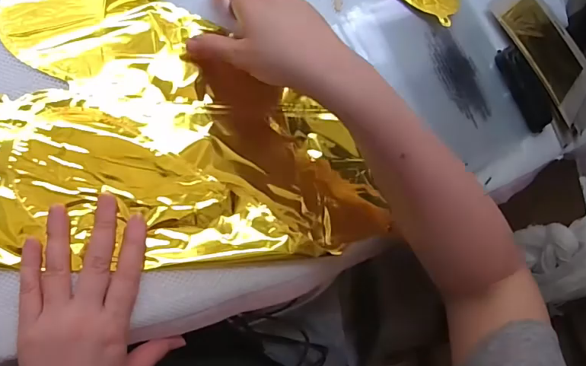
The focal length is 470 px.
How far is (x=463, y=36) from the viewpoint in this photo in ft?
1.743

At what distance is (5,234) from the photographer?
292 mm

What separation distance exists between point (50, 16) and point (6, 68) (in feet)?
0.199

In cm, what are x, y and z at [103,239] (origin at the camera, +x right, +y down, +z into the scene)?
(-13.5, 4.2, 31.7)

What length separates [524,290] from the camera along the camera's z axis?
12.97 inches

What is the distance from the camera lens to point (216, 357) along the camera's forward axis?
47.2 cm

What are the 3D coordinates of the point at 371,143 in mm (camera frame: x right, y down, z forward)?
(57, -28, 334)

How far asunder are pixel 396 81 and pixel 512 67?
19.3cm

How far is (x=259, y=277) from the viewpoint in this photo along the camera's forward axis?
1.188 ft

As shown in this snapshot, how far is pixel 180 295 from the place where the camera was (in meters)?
0.341

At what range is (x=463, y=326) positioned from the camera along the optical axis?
34.1 cm

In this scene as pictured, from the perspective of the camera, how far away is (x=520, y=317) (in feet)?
1.043

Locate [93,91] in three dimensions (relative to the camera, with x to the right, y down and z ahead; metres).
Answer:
(-0.156, -0.075, 0.345)

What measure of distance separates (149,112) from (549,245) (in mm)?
663

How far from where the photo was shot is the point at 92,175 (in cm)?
33.0
